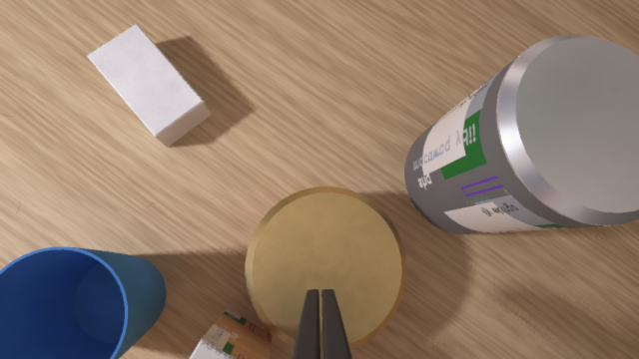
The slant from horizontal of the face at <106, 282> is 0°.
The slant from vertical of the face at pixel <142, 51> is 90°.
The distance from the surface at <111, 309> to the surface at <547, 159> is 22cm.
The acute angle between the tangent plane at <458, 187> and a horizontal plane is 90°.
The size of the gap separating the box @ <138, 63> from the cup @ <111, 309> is 6cm.
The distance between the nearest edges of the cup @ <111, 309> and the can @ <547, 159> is 15cm.
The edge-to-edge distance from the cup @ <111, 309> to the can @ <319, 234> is 5cm.
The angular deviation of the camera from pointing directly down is 12°.
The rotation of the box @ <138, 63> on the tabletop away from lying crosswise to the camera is 49°.
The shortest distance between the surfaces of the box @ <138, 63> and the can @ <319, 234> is 7cm.
